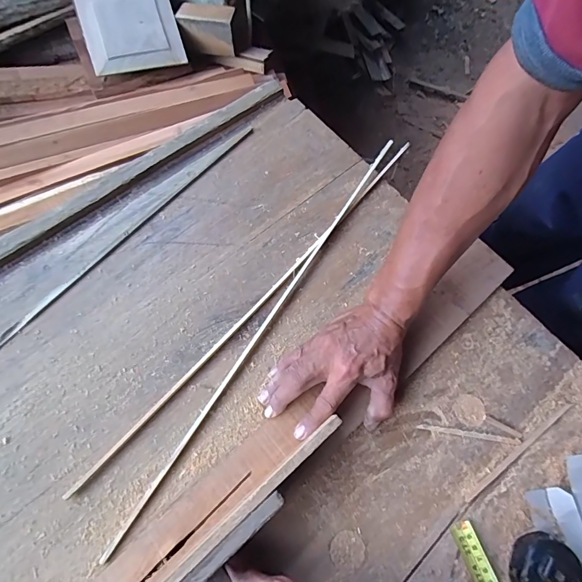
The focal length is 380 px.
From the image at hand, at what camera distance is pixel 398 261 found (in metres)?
0.386

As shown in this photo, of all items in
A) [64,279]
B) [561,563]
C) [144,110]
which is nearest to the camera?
[561,563]

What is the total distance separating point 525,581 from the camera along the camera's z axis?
1.148 ft

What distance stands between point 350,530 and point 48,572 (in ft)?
0.940

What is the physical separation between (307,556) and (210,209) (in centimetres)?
40.9

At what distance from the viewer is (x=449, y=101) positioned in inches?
69.34

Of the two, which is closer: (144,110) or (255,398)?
(255,398)

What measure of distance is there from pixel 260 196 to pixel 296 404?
27.6 centimetres

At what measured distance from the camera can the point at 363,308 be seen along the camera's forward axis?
420mm

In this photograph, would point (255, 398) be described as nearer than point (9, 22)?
Yes

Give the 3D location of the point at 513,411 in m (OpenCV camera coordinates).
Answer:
(0.254, 0.138, 0.435)

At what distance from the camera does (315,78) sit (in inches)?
56.86

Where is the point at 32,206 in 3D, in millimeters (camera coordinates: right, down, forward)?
(-497, -162, 734)

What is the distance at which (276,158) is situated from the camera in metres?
0.540

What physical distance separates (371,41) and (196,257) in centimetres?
165.7

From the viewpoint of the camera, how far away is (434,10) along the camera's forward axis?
201.0 cm

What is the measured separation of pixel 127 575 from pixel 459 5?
108.52 inches

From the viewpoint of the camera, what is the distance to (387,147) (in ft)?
1.769

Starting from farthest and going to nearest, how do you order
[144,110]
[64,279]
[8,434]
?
[144,110] → [64,279] → [8,434]

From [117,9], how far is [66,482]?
0.879 metres

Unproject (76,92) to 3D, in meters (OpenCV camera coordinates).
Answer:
(-0.469, -0.433, 0.832)

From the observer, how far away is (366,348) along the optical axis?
0.388m
